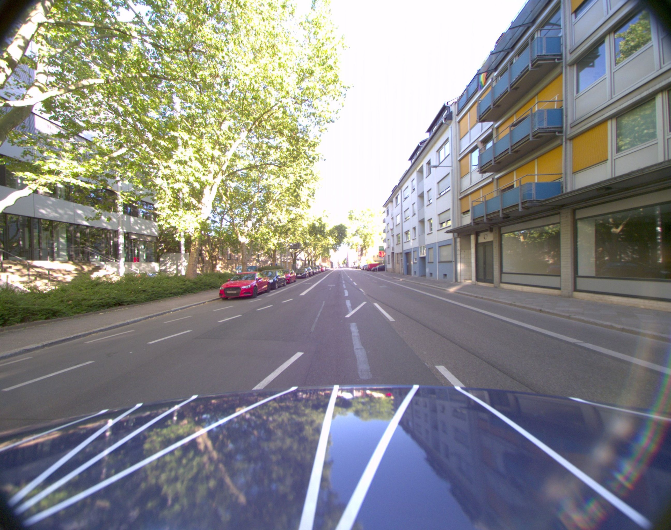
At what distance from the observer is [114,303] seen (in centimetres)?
906

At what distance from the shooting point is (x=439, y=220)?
67.4 ft

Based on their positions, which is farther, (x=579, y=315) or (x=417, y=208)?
(x=417, y=208)

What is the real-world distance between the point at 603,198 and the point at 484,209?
4.37 metres

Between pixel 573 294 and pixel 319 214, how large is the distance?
27.9m

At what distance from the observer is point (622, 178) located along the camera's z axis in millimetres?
7294

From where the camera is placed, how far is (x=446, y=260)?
19.4 meters

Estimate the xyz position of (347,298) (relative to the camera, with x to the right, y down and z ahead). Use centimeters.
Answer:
(53, 155, 1190)

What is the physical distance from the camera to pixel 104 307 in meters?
8.74

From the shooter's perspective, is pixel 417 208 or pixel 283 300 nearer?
pixel 283 300

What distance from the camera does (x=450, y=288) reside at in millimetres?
14830

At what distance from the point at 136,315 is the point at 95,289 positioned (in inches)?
99.8

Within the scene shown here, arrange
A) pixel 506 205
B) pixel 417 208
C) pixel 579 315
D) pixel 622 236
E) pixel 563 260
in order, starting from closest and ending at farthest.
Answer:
pixel 579 315 < pixel 563 260 < pixel 506 205 < pixel 622 236 < pixel 417 208

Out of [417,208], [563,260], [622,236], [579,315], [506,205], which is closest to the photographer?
[579,315]

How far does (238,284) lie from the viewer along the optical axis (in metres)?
12.2

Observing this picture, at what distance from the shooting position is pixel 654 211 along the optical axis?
677 centimetres

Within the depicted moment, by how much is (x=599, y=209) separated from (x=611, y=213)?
16.9 inches

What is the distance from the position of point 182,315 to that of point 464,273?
17090mm

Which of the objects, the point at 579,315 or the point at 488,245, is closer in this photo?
the point at 579,315

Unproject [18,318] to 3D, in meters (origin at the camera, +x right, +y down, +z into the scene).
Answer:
(-8.67, 1.39, 6.43)

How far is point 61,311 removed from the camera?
7.71m

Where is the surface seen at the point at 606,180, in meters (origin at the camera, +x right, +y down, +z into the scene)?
(8.85, -2.86, 7.72)

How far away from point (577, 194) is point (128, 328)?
1494 cm
